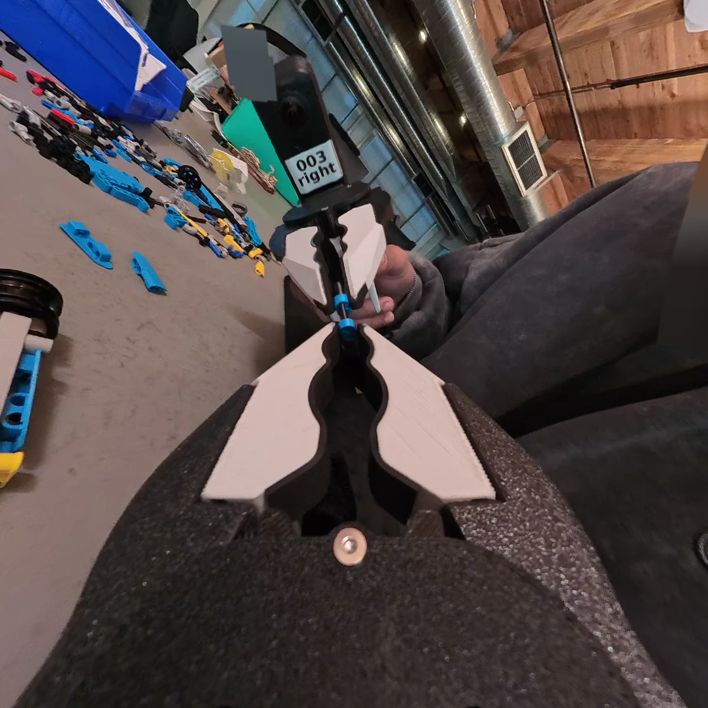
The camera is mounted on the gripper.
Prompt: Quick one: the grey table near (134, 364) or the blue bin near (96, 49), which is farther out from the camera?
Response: the blue bin

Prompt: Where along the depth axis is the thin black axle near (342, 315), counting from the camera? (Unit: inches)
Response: approximately 5.6 in

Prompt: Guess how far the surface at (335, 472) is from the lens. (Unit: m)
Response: approximately 0.226 m

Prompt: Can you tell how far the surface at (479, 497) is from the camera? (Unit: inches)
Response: approximately 2.5 in

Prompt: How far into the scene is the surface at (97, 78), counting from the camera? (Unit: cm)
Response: approximately 36.7 cm

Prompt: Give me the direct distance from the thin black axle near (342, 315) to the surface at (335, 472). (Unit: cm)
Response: approximately 13.8 cm

